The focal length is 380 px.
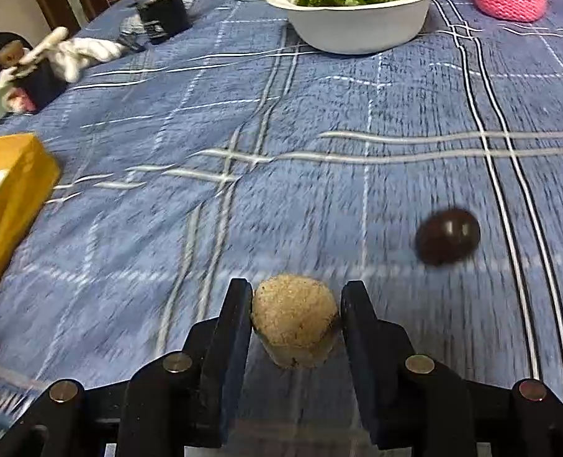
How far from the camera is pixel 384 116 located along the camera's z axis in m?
0.218

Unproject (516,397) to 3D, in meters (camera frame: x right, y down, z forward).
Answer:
(0.051, 0.039, 0.067)

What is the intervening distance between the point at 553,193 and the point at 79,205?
0.931 ft

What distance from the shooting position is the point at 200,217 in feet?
0.660

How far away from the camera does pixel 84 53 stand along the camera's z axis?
375 mm

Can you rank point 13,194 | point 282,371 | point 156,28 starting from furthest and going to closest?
1. point 156,28
2. point 13,194
3. point 282,371

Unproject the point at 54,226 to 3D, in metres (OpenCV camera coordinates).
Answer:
(-0.152, 0.002, 0.225)

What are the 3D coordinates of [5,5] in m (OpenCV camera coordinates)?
(-1.278, -0.970, 1.167)

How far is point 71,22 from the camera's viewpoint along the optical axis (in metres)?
1.359

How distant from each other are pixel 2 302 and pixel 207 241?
0.149 m

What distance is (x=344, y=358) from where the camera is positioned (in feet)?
0.459

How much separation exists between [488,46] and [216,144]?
0.741 ft

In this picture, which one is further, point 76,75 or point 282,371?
point 76,75

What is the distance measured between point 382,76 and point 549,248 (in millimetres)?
163

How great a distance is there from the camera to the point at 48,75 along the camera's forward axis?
1.179ft

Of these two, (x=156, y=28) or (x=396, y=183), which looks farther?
(x=156, y=28)

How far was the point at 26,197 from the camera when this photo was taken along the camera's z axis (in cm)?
23.5

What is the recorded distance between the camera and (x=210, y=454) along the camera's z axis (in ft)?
0.412

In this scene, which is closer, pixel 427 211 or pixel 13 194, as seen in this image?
pixel 427 211

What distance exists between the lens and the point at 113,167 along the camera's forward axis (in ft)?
0.817

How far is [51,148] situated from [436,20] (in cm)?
37.5

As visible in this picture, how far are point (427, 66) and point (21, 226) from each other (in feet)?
1.045

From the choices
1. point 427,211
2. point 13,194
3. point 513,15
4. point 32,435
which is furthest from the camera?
point 513,15
